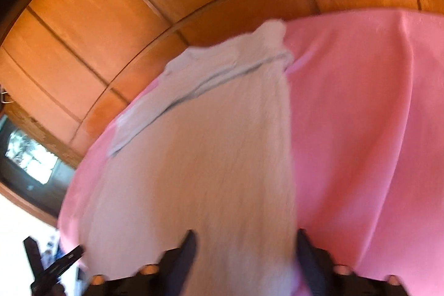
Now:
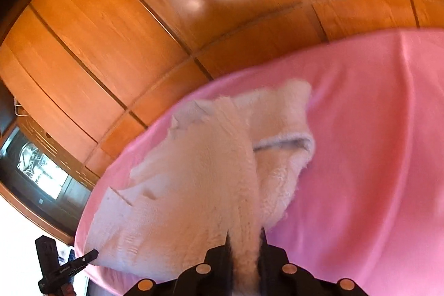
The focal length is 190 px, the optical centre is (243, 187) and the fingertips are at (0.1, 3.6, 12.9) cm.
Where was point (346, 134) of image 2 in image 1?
[334, 95]
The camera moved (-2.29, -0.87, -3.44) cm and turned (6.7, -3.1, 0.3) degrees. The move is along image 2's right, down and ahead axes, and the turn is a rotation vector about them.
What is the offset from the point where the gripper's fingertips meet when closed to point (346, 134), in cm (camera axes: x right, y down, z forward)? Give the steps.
Same point in image 1: (334, 95)
Lens distortion: too large to triangulate
Depth by eye ≈ 19.0 cm
Right of the camera ≈ 11.9 cm
Down from the camera ≈ -6.0 cm
From the fingertips = (right, down, depth) - fingertips = (11.9, -6.0, 19.0) - (0.1, 3.6, 12.9) = (11.8, -9.6, 6.1) cm
Would the fingertips close on that exact spot? no
